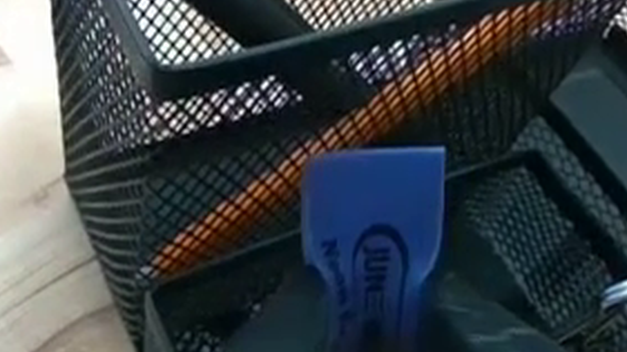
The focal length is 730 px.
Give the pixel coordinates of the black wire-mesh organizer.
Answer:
[483, 56]

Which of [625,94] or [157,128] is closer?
[157,128]

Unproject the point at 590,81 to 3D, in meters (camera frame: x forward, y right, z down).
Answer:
(0.254, 0.097, -0.033)

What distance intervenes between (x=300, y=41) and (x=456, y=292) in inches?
1.55

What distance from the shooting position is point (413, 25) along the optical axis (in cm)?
11.1

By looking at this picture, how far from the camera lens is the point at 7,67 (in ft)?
0.676

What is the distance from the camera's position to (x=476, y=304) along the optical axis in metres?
0.091

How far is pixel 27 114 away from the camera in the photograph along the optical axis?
0.649 ft

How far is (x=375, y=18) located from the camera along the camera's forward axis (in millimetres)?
105

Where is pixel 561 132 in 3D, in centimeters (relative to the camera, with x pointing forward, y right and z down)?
(16.9, 5.8, -1.0)

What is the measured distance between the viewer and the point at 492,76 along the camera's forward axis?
0.146 metres

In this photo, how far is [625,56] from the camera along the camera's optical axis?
26.2cm

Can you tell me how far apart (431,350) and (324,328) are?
1.5cm

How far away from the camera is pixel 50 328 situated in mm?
166

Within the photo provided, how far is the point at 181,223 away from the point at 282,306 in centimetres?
4.4

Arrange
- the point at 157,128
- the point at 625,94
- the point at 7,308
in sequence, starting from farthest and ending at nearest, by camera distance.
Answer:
the point at 625,94 > the point at 7,308 > the point at 157,128

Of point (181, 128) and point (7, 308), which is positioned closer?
point (181, 128)

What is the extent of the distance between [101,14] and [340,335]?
5.6 centimetres
